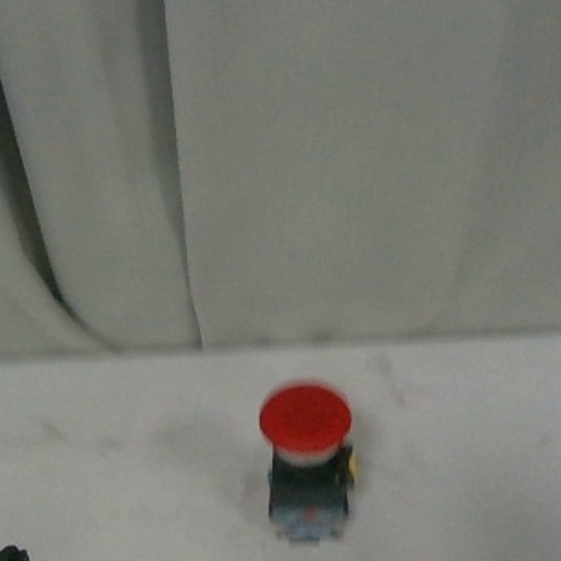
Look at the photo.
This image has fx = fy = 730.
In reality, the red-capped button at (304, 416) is 0.037 m wide.
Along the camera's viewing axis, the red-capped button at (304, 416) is 0.296 m out.
